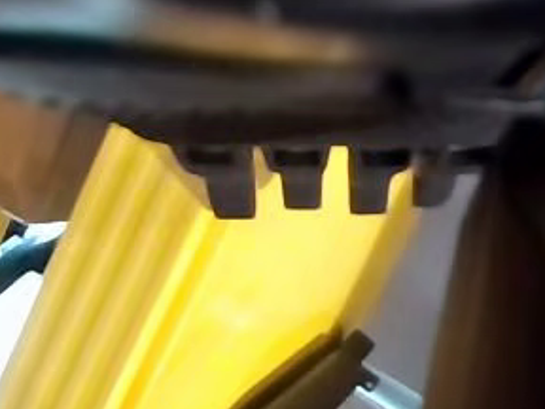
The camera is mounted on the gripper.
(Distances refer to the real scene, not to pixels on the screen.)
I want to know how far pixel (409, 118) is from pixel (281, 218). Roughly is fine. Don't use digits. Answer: seventeen centimetres
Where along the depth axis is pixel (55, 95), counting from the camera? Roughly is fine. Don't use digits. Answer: eight centimetres
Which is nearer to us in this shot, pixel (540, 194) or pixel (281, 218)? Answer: pixel (540, 194)
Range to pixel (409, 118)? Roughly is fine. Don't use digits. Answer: seven centimetres
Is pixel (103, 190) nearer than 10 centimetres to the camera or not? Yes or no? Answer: no
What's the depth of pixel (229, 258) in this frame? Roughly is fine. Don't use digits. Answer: twenty-one centimetres
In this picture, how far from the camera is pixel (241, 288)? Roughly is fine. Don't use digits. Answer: twenty-three centimetres
